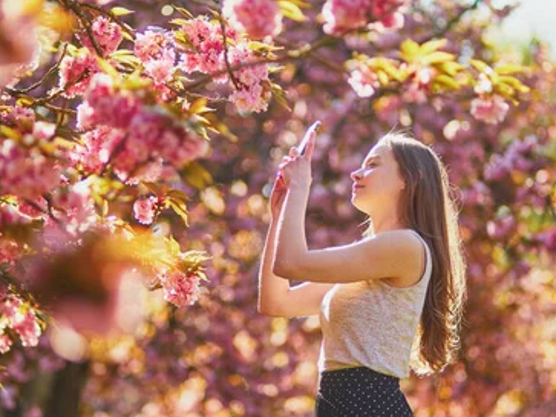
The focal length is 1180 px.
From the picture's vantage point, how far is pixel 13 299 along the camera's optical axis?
428 cm

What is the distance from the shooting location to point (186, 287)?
4.13 meters

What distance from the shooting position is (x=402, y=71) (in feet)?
11.1

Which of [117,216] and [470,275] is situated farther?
[470,275]

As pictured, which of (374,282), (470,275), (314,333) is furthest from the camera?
(314,333)

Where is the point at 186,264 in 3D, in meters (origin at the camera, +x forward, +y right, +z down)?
(4.14, -0.32, 0.20)

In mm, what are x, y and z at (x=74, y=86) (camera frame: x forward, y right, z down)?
(3983, -689, -412)

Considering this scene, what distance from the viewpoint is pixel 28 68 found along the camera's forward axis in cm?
403

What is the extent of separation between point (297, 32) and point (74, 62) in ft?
21.9

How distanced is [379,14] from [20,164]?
3.30ft

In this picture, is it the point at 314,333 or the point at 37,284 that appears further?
the point at 314,333

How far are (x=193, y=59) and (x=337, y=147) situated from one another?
6530 millimetres

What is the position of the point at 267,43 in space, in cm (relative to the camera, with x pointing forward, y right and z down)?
(434, -4, -61)

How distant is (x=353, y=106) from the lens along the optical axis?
10.1m

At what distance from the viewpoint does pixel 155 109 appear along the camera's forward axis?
3.01 meters

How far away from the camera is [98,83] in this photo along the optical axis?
123 inches

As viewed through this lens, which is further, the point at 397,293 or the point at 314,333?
the point at 314,333

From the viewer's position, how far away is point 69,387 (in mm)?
10833

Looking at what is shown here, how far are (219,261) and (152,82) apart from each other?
7373 mm

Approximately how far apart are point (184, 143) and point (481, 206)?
7075 mm

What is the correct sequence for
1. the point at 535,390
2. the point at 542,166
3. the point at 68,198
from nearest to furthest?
the point at 68,198 → the point at 542,166 → the point at 535,390

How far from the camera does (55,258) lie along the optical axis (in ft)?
11.0

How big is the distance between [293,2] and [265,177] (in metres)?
7.49
